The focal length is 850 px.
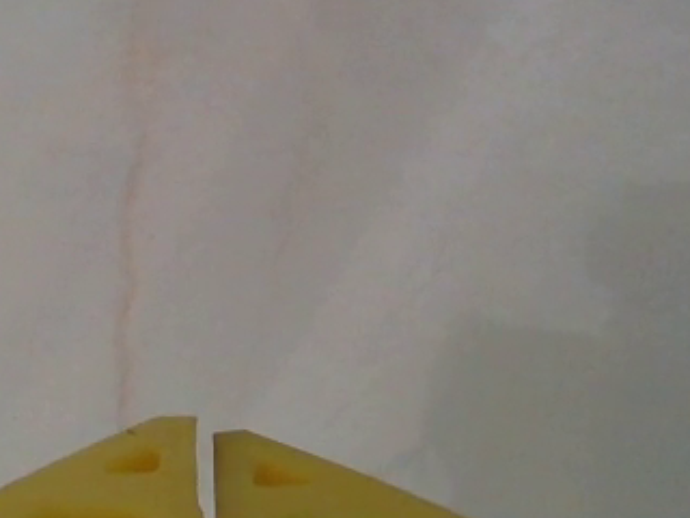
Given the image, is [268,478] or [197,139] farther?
[197,139]

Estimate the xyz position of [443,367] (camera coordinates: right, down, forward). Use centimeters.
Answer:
(1.7, 1.9, 15.7)

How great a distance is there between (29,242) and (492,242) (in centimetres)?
10.2

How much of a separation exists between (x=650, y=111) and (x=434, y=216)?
0.039 m

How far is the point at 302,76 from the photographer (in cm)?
16.4

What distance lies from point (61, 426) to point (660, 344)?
0.394ft

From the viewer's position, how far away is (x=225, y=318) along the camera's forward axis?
170mm

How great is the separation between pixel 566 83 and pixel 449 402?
0.059m

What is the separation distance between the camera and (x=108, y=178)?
0.179 metres

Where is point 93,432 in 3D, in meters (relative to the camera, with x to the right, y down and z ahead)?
(-0.054, 0.037, 0.181)

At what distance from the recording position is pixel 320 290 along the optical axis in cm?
16.4

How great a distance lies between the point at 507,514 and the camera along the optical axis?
6.06 inches

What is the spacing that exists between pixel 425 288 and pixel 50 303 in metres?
0.084

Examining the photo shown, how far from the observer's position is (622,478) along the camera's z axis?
0.148m

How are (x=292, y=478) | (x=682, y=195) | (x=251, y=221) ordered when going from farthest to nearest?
(x=251, y=221)
(x=682, y=195)
(x=292, y=478)

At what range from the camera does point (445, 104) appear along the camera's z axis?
156 millimetres

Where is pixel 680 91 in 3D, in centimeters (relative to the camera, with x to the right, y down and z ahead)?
(5.3, -2.7, 14.4)

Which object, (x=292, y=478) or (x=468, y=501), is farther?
(x=468, y=501)

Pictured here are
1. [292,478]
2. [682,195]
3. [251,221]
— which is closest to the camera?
[292,478]

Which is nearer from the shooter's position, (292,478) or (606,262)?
(292,478)

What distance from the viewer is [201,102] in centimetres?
17.2

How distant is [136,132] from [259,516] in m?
0.120

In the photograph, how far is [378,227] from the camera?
0.160m
